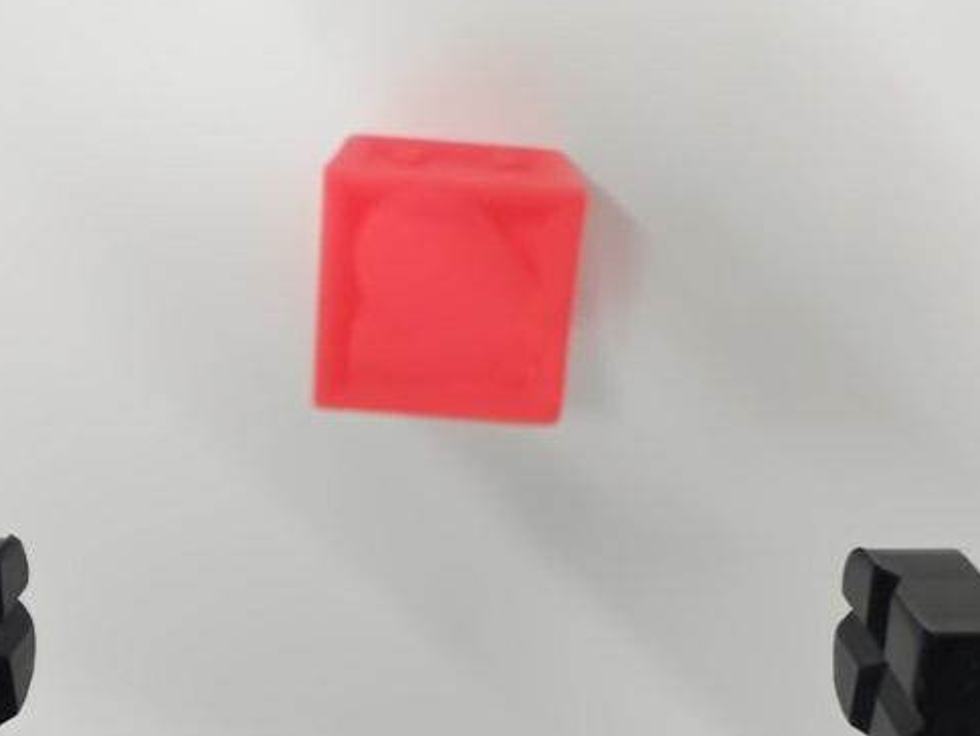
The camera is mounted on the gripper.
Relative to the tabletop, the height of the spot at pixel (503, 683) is 0.000 metres.
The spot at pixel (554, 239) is 0.050 metres above the tabletop.
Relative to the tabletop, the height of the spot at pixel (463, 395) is 0.052 metres.
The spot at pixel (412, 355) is 0.052 metres above the tabletop.
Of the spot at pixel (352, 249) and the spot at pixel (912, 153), the spot at pixel (352, 249) is higher.
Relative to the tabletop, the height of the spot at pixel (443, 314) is 0.051 metres.
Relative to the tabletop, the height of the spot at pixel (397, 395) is 0.052 metres.
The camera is 0.257 metres above the tabletop.
